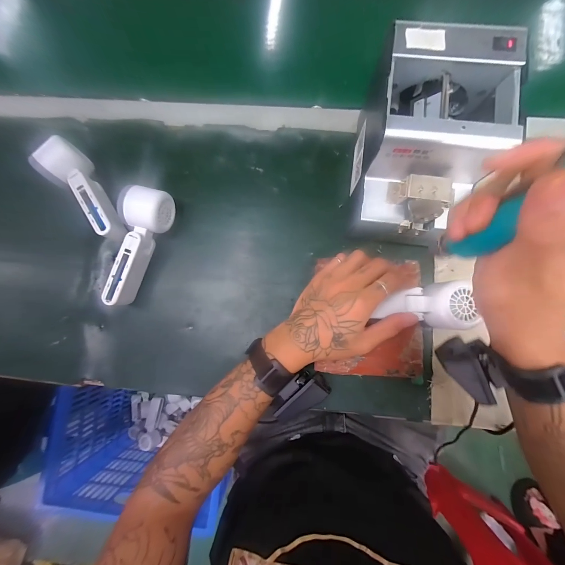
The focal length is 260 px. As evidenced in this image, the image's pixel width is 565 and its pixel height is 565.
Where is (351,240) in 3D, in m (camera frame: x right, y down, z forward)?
(0.100, -0.061, 0.373)

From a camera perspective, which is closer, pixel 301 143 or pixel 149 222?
pixel 149 222

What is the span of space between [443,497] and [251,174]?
3.564ft

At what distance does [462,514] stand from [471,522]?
23mm

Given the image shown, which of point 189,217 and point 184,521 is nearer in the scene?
point 184,521

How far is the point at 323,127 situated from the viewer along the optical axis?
15.06 inches

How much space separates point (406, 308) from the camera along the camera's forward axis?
30.7 centimetres

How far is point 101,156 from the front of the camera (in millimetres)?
390

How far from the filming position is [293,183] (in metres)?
0.386

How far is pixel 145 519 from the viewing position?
0.251 metres

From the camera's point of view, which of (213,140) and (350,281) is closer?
(350,281)

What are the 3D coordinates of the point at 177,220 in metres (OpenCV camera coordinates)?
(-0.155, -0.092, 0.380)

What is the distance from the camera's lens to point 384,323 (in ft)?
0.928

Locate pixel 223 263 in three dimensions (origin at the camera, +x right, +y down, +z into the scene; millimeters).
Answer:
(-86, -27, 376)

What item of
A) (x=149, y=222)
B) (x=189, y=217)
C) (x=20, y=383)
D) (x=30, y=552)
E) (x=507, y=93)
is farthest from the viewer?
(x=30, y=552)

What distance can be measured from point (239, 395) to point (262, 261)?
0.183 m

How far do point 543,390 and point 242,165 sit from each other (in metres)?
0.414

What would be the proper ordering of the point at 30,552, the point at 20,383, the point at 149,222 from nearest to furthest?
the point at 149,222 → the point at 20,383 → the point at 30,552

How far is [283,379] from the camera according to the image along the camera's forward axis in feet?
0.938

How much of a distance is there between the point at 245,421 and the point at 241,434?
0.056 feet

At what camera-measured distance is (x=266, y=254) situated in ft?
1.245

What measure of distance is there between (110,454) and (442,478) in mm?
1078

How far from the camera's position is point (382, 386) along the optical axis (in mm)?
346
